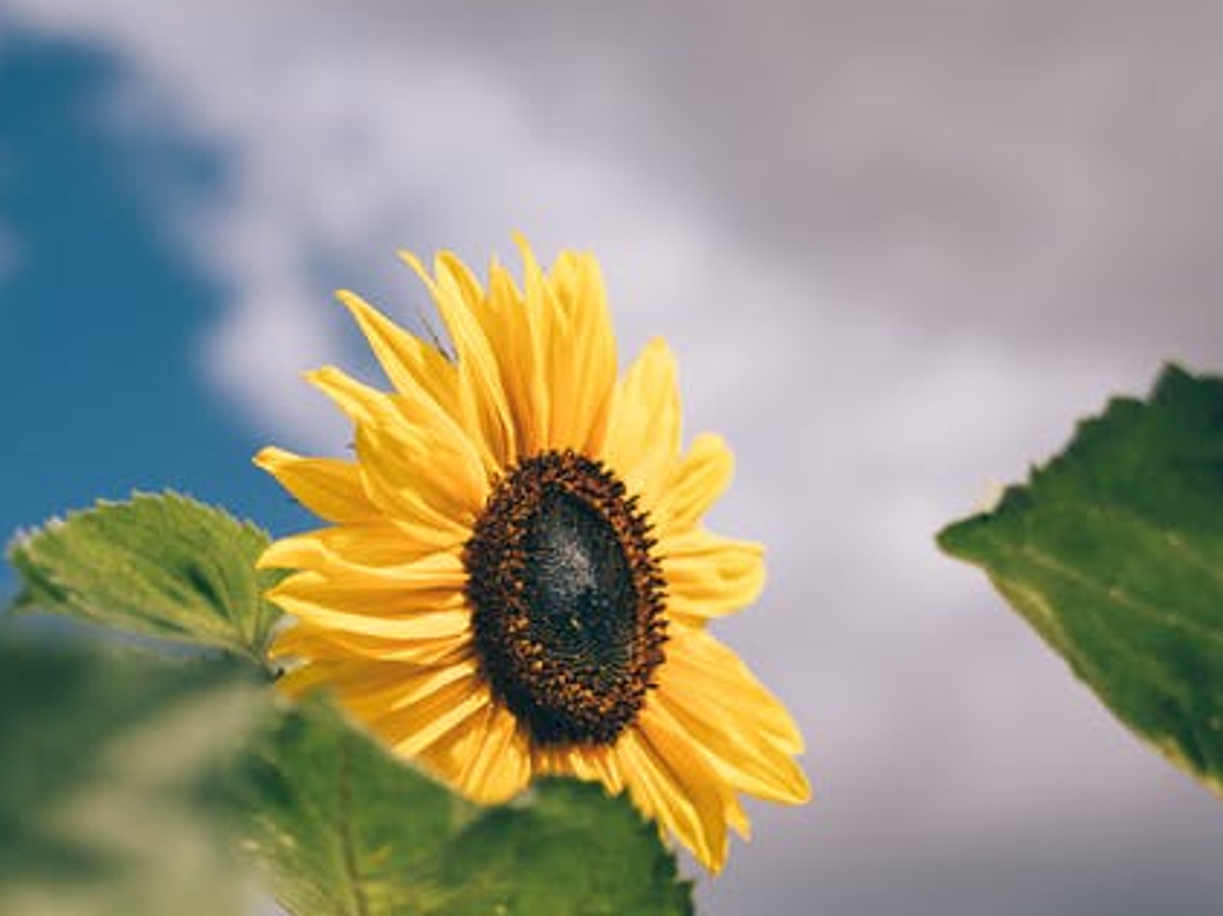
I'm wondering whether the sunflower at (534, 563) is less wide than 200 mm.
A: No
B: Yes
B
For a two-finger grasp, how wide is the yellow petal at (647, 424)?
16 mm
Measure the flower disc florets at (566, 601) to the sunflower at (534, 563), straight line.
11 mm
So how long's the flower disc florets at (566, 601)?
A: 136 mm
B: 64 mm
B
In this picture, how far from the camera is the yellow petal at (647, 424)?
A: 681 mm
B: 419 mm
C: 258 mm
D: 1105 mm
A
